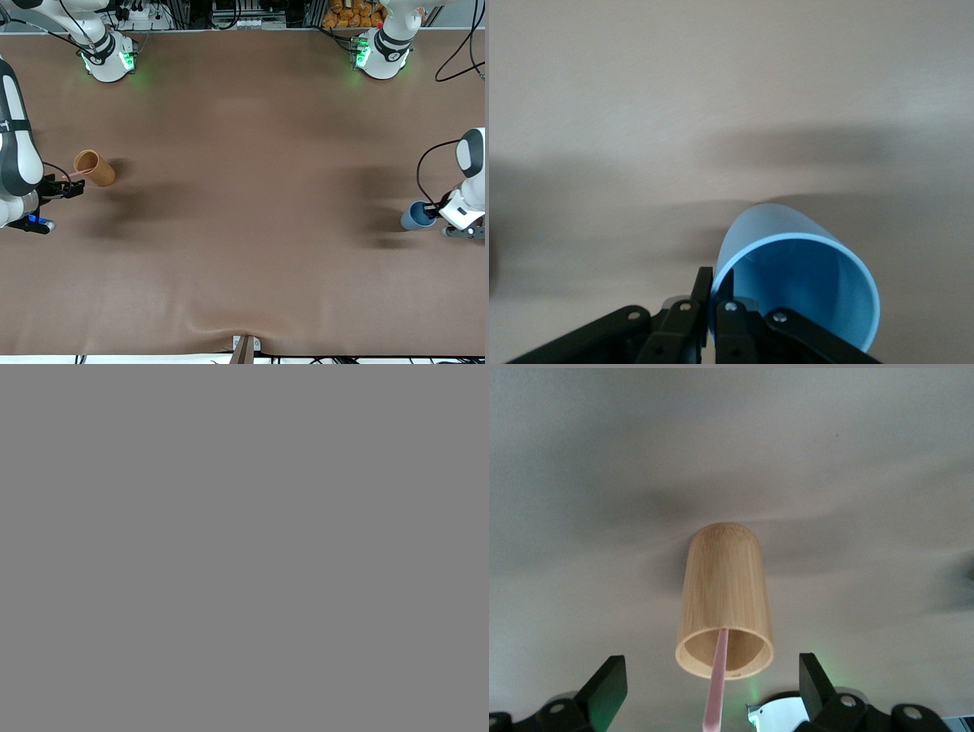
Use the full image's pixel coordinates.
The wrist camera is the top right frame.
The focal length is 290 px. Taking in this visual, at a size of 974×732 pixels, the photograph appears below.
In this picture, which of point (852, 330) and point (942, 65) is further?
point (942, 65)

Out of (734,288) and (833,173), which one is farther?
(833,173)

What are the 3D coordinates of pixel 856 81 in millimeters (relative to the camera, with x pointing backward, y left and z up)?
(-223, -94, 79)

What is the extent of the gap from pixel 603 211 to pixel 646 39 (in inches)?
5.58

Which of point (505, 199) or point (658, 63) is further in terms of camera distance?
point (505, 199)

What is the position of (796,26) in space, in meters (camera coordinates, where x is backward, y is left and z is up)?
(-0.218, -0.047, 0.119)

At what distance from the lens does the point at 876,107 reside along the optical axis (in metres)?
0.226

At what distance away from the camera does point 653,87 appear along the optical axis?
0.750 ft

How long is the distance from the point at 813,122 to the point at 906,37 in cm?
9.1

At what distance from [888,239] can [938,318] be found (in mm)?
86

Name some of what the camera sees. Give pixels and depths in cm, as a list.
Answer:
- blue cup [807, 280]: 20.0 cm

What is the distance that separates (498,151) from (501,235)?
0.073m

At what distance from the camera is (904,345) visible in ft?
0.847

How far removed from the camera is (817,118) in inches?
9.00

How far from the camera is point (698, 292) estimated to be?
135mm

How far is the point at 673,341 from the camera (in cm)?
9.3

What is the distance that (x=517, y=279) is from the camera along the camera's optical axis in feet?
0.852

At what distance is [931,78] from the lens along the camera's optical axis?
221 mm
